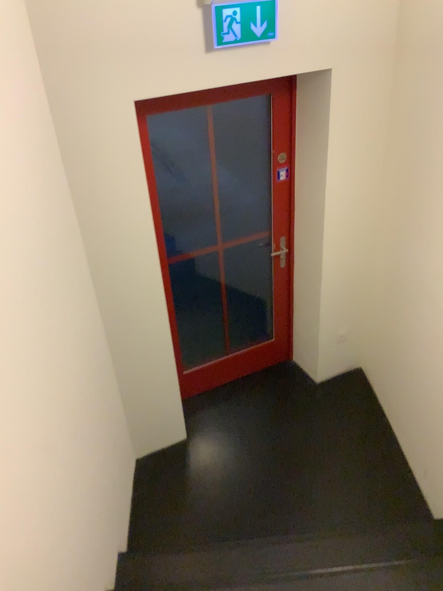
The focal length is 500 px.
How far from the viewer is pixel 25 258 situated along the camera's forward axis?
60.7 inches

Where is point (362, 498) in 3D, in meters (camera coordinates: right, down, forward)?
(0.79, 1.17, 2.77)

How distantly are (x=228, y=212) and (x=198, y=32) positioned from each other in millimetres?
2018

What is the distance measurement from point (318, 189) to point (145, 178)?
107 centimetres

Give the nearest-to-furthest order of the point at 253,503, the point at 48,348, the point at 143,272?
the point at 48,348
the point at 143,272
the point at 253,503

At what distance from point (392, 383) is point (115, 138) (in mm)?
2144

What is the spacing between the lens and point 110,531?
2.36m

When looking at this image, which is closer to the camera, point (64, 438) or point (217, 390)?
point (64, 438)

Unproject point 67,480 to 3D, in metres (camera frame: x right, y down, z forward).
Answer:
(-0.54, 0.67, 1.75)

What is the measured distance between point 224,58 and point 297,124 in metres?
0.78

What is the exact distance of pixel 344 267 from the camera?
3197mm

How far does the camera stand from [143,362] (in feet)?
9.12

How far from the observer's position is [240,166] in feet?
13.0

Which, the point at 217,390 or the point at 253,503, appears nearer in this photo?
the point at 253,503

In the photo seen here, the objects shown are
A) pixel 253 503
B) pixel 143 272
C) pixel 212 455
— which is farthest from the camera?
pixel 212 455

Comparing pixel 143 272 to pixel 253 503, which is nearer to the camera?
pixel 143 272

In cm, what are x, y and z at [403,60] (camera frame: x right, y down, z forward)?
(89, -112, 242)

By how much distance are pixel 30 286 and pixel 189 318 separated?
2.90 metres

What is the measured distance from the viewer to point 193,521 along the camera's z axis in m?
2.72

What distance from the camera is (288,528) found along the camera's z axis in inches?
103

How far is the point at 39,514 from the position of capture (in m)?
1.48

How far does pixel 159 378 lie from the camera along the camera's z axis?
2895 mm

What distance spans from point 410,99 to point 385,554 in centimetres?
215
